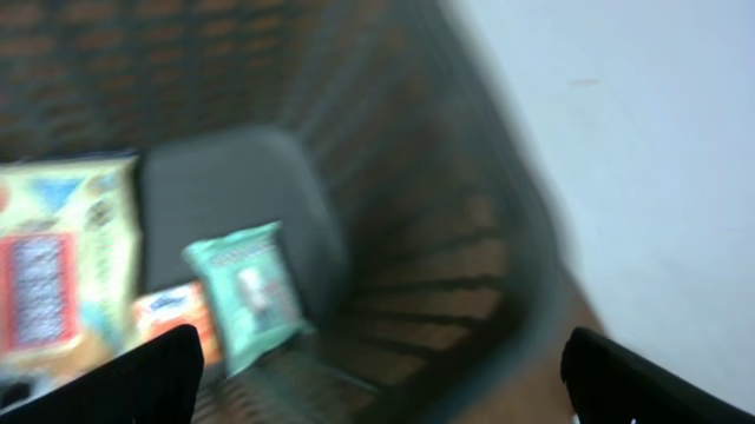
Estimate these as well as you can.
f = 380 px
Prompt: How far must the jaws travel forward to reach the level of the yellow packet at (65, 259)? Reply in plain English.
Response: 18.0 cm ahead.

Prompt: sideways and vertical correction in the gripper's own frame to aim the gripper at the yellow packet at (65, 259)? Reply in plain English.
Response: Shift 24.7 cm left and 9.2 cm down.

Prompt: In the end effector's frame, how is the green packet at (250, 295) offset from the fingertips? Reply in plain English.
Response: The gripper should go 12.3 cm left, 15.8 cm down and 22.1 cm forward.

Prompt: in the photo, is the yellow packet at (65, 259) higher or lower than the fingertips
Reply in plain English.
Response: In the photo, the yellow packet at (65, 259) appears higher than the fingertips.

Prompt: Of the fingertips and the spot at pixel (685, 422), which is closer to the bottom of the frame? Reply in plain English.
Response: The spot at pixel (685, 422) is closer to the bottom edge than the fingertips.

